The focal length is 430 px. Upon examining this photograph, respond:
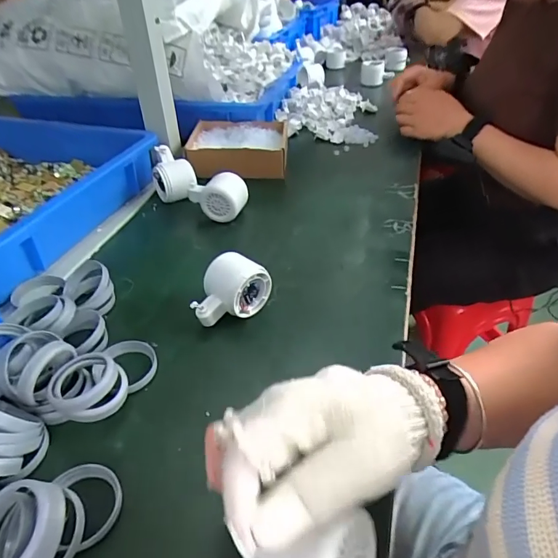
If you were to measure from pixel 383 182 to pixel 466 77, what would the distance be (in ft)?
1.354

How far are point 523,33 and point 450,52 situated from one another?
825mm

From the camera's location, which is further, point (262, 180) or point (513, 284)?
point (513, 284)

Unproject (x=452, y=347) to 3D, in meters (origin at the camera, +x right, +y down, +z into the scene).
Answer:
(0.412, 0.162, 1.023)

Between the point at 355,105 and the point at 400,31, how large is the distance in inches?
46.24

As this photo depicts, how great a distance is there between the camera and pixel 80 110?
930mm

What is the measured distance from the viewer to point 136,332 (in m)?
0.469

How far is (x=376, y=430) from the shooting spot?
0.225 m

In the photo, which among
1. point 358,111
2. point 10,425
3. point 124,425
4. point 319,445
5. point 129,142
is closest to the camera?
point 319,445

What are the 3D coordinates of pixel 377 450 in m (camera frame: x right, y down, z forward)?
(0.050, 0.087, 0.218)

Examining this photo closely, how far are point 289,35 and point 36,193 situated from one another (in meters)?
1.009

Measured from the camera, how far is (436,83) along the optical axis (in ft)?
3.117

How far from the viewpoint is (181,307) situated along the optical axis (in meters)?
0.493

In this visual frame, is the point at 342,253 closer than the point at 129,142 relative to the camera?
Yes

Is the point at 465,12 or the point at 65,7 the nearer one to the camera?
the point at 65,7

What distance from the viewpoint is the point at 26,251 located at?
0.517 m

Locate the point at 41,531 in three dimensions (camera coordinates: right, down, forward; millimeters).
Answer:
(-149, 158, 270)

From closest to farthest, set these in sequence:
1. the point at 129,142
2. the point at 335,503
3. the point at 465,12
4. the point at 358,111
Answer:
1. the point at 335,503
2. the point at 129,142
3. the point at 358,111
4. the point at 465,12

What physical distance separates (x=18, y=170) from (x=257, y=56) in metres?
0.575

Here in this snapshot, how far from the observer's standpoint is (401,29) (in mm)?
1899

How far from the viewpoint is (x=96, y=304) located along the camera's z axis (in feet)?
1.525

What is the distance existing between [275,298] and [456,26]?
1.526 m

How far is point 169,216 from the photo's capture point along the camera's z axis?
0.653m
